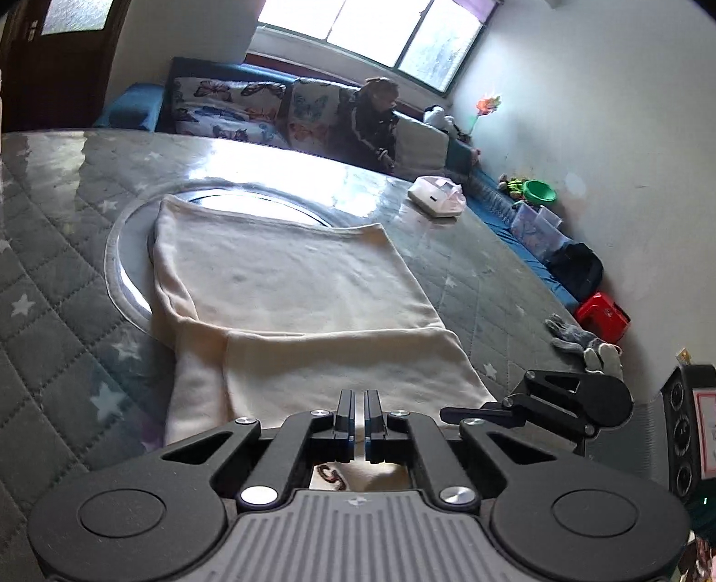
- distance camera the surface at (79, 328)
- 0.6 ft
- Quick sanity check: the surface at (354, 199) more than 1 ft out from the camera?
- yes
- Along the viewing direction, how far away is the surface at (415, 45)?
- 8.2 ft
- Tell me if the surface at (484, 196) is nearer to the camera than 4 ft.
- no
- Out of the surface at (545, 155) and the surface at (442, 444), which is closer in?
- the surface at (442, 444)
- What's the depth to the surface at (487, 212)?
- 7.5 ft
